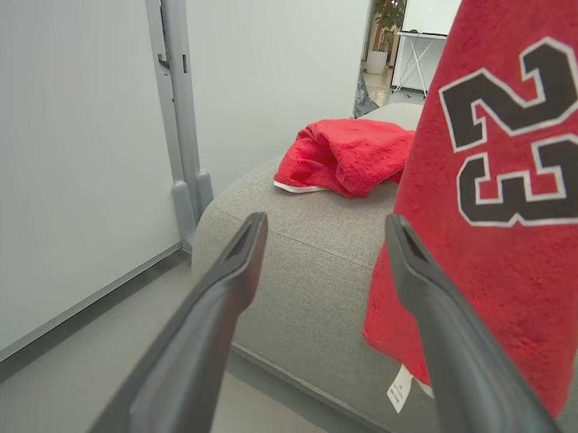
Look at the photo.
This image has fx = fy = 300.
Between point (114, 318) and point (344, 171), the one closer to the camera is point (344, 171).
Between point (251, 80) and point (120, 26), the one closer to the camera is point (120, 26).
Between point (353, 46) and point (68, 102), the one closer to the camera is point (68, 102).
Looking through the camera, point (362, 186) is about 14 inches away.
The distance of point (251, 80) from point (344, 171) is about 21 inches.
